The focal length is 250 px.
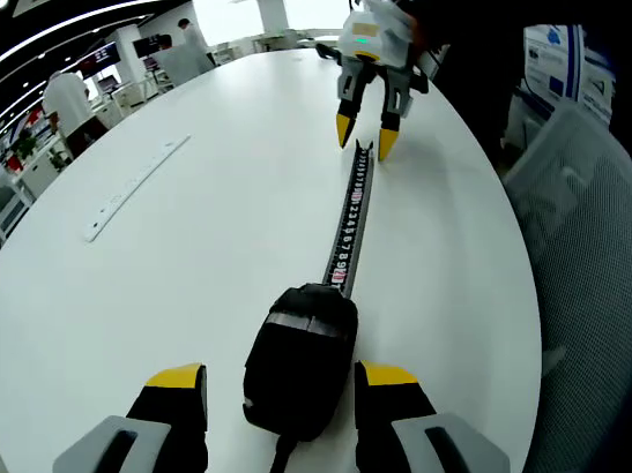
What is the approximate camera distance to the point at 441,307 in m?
0.185

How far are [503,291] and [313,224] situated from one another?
213 mm

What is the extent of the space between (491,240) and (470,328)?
116mm

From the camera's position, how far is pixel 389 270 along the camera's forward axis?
0.213 metres

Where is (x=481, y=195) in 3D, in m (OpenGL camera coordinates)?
(0.228, 0.058, -0.278)

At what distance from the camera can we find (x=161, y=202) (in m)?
0.311

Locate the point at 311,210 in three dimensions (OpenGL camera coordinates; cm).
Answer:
(-0.5, 2.9, -27.0)

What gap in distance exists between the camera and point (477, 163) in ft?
1.087

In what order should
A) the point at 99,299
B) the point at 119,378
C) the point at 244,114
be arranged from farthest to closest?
the point at 244,114, the point at 99,299, the point at 119,378

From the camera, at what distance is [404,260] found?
0.220 meters

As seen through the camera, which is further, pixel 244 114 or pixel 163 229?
pixel 244 114

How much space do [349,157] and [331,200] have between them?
0.332 ft

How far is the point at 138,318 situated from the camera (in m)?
0.185

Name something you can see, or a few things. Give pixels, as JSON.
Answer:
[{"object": "case", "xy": [300, 352]}]

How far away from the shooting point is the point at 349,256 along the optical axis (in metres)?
0.223

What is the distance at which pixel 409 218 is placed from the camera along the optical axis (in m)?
0.254

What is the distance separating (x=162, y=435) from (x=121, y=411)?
0.566 ft

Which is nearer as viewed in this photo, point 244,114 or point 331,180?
point 331,180
